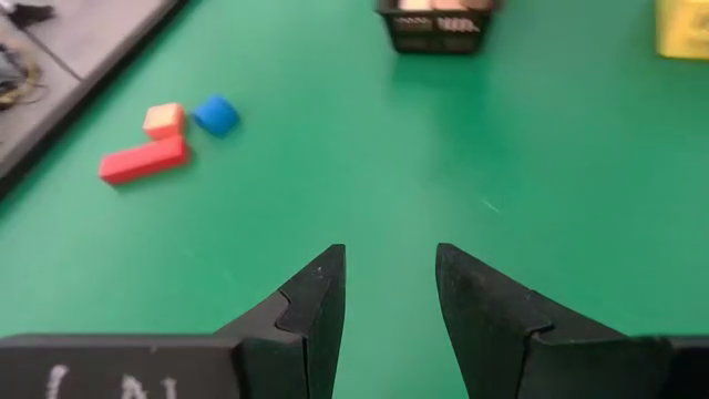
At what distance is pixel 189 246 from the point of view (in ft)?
0.911

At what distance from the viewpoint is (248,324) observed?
0.060 meters

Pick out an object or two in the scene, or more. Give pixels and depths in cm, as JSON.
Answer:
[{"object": "red bar", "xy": [145, 162], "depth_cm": 31.5}, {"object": "blue block", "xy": [216, 114], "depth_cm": 33.2}, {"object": "salmon cube", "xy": [164, 119], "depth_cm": 34.2}]

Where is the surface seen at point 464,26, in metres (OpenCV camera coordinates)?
(0.096, -0.158, 0.318)

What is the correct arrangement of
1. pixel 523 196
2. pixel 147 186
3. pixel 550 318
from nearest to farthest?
1. pixel 550 318
2. pixel 523 196
3. pixel 147 186

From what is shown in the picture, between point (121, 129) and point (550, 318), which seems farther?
point (121, 129)

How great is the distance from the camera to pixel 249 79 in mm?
383

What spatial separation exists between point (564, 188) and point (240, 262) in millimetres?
239

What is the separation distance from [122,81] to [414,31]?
1.123 ft

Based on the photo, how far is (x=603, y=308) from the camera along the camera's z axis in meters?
0.206

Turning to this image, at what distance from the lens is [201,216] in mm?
292

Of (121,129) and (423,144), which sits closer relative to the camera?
(423,144)

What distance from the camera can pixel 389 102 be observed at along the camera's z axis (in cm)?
32.9

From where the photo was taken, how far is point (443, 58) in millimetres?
351

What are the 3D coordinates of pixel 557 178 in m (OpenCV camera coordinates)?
(0.145, -0.017, 0.258)

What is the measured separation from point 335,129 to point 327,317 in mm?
265

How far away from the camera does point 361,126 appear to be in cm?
31.8

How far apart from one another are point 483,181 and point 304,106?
181mm
